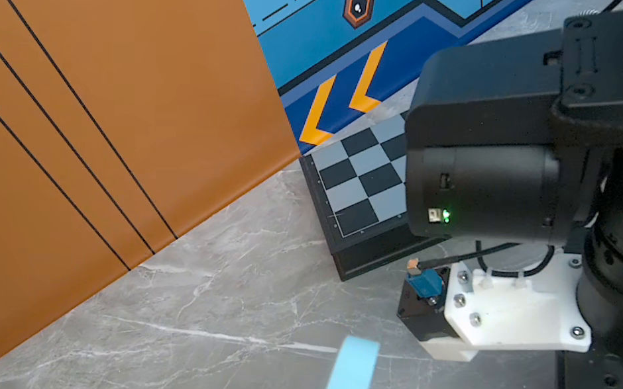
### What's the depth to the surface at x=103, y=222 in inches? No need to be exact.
around 21 inches

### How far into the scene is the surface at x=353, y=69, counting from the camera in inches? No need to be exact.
around 25 inches

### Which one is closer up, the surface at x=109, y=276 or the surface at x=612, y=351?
the surface at x=612, y=351

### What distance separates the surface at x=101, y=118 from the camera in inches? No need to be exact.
around 19 inches

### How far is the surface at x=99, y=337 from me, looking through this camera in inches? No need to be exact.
around 19 inches

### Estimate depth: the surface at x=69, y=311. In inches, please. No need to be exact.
around 21 inches

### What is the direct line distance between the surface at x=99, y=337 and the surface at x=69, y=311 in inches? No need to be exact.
around 3 inches

